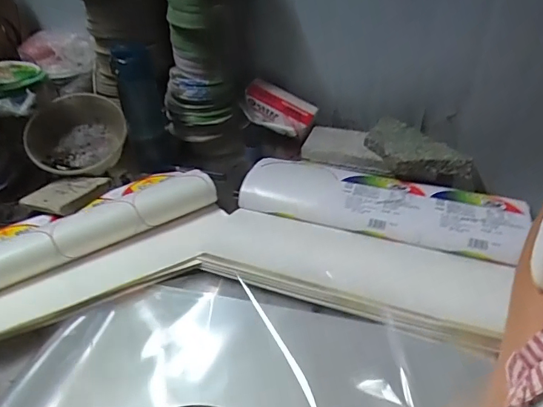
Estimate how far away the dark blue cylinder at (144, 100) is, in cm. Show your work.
Edge pixels: (127, 43), (160, 172)
Physical span ~ 28.7 cm
Span in pixels = sqrt((160 - 127)**2 + (172 - 43)**2) = 133 px
Focal length ~ 440 px
Distance = focal length * physical span / span in pixels = 440 * 28.7 / 133 = 94.9 cm
